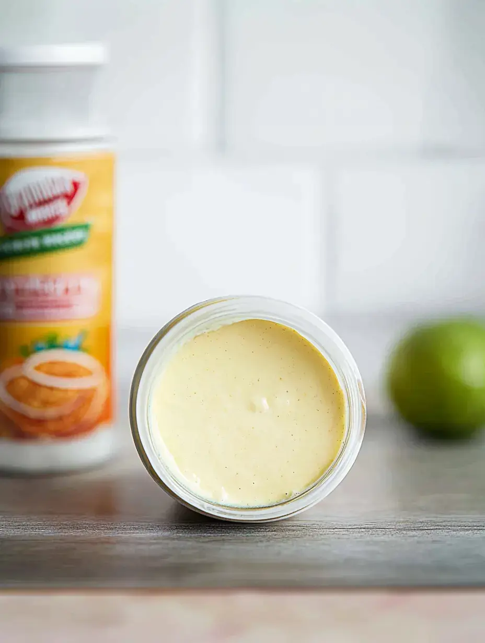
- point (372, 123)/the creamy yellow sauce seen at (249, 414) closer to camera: The creamy yellow sauce seen at (249, 414).
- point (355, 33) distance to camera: 597 millimeters.
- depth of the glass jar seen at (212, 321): 440 millimeters.
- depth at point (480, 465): 521 millimeters.
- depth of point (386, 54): 600 millimeters.
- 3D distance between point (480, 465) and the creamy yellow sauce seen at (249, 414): 127 millimeters.
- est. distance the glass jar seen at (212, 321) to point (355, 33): 214 millimeters.
